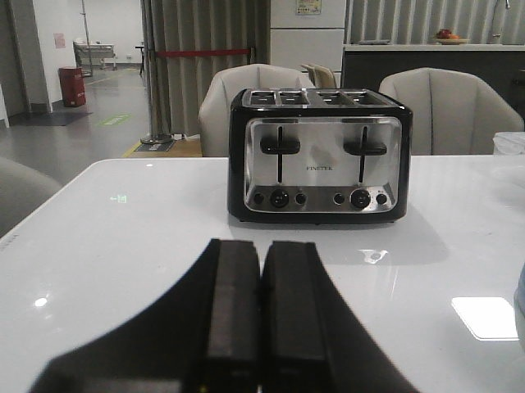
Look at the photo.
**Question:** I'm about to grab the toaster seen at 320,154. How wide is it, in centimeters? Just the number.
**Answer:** 25.1

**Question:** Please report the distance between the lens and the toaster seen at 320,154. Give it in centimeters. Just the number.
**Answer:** 55.9

